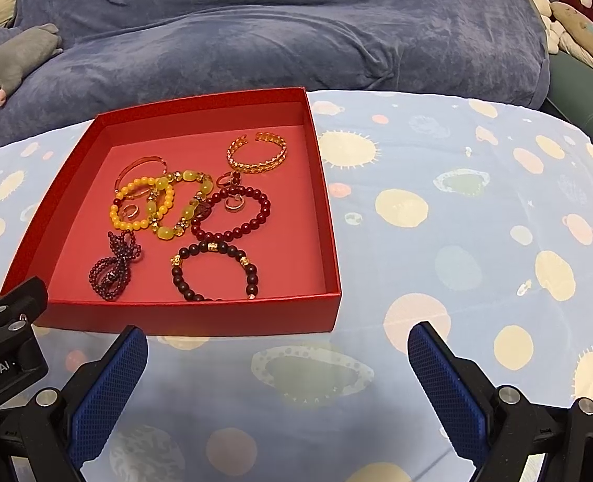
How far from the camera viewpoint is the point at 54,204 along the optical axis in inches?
9.22

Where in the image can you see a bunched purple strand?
[109,274]

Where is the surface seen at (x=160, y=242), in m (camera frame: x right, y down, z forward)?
(-0.111, 0.001, 0.249)

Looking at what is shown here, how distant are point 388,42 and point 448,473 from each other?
89.1 cm

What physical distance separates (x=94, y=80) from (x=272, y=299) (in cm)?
89.7

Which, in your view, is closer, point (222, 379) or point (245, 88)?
point (222, 379)

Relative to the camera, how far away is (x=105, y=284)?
0.22 m

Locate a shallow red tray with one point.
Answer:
[324,211]

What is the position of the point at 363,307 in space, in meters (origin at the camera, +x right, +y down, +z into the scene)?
(0.045, 0.045, 0.213)

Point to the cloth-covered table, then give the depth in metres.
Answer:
[512,227], 0.254 metres

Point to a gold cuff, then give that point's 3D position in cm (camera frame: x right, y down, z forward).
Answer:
(258, 162), at (-3.6, -7.6, 30.7)

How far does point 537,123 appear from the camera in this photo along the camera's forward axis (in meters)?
0.38

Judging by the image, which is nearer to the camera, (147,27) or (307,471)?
(307,471)

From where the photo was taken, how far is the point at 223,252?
0.784 feet

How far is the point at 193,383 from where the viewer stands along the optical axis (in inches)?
7.13

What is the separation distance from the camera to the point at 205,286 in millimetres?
223

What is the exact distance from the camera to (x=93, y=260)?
0.24m

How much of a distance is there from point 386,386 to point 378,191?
168 millimetres

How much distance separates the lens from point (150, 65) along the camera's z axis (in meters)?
0.70

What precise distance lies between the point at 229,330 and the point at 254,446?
0.07 meters

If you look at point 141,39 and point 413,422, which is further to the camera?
point 141,39

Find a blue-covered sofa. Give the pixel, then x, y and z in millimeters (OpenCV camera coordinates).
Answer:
(277,18), at (-46, -632, 764)
